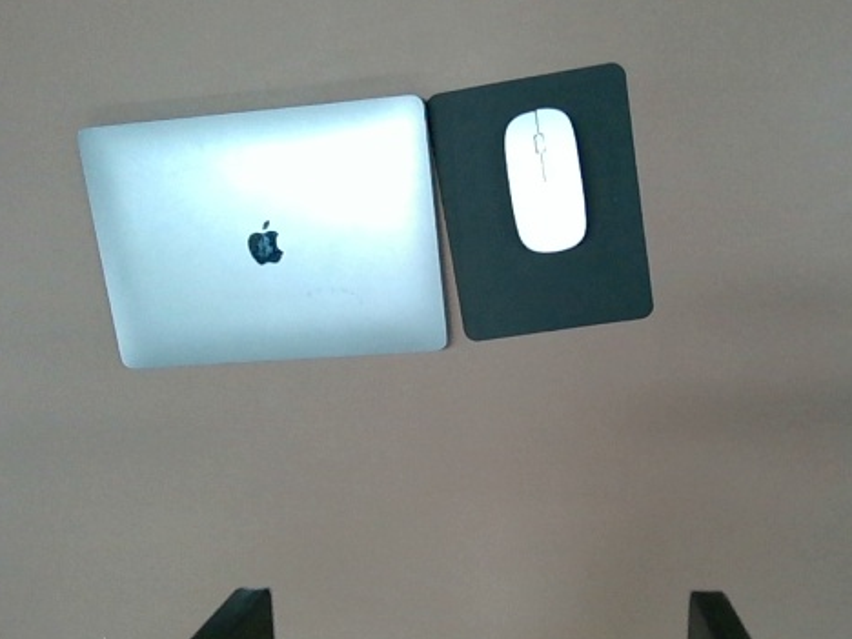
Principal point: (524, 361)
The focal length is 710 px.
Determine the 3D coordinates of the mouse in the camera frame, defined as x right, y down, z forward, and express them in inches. 0.7, -5.8, 22.6
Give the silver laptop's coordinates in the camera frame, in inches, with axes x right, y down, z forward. -8.7, -4.3, 23.6
